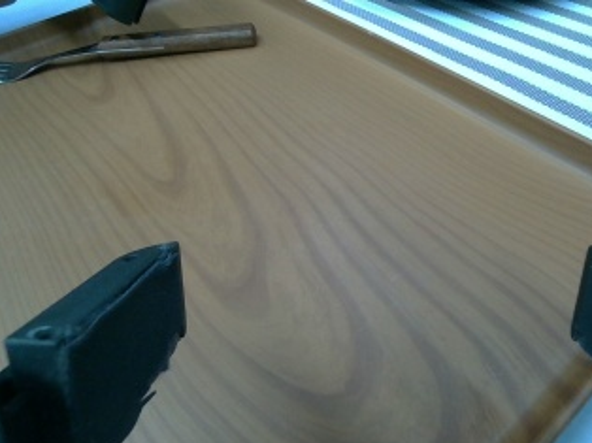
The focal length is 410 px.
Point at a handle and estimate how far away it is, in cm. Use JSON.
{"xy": [225, 36], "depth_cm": 26.1}
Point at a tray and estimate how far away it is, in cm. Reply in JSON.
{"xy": [385, 210], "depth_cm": 17.0}
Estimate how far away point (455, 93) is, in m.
0.211
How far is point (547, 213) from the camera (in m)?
0.163
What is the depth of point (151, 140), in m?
0.212
